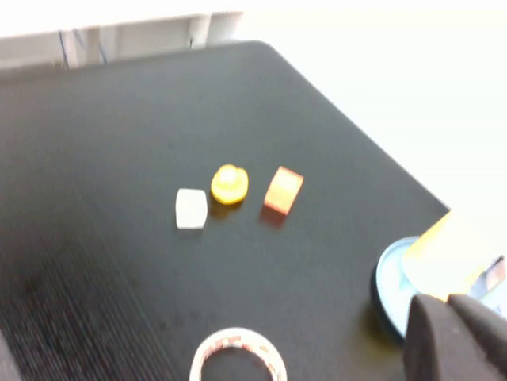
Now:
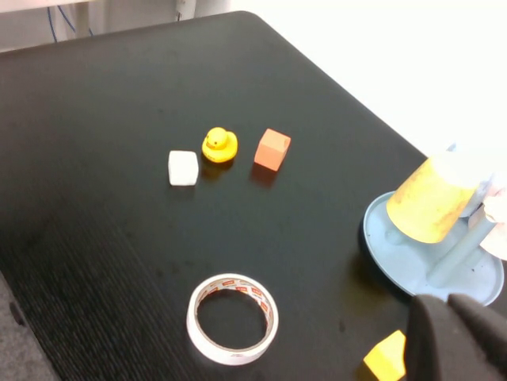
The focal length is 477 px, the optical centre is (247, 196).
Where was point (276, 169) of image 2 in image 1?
[286, 212]
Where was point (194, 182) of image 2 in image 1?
[202, 226]
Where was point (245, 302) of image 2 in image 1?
[252, 362]
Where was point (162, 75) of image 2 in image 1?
[172, 106]
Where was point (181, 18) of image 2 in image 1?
[193, 44]
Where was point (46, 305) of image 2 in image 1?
[42, 361]
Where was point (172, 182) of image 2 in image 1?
[179, 225]
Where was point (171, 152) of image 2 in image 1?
[179, 191]
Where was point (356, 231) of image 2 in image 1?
[368, 281]
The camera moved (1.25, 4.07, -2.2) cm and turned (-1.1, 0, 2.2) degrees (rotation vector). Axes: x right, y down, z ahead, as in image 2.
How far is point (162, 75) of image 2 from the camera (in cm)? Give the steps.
In image 1: (172, 106)
Lens distortion: small
Corrected for the turn = (172, 106) rotated by (1.1, 0, -2.2) degrees = (168, 99)
Disparity in y = 99 − 75 = 24 px
Pixels from centre = 99 − 196 = -97 px
Depth = (focal length × move down − pixels from centre × move ahead) ÷ disparity = (477 × 4.07 − (-97) × (-2.2)) ÷ 24 = (1941.39 − 213.4) ÷ 24 = 1727.99 ÷ 24 = 72.0 cm
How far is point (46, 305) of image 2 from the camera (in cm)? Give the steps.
In image 1: (42, 361)
Lens distortion: small
Corrected for the turn = (42, 361) rotated by (1.1, 0, -2.2) degrees = (50, 358)
Disparity in y = 358 − 305 = 53 px
Pixels from centre = 358 − 196 = 162 px
Depth = (focal length × move down − pixels from centre × move ahead) ÷ disparity = (477 × 4.07 − 162 × (-2.2)) ÷ 53 = (1941.39 − (-356.4)) ÷ 53 = 2297.79 ÷ 53 = 43.4 cm
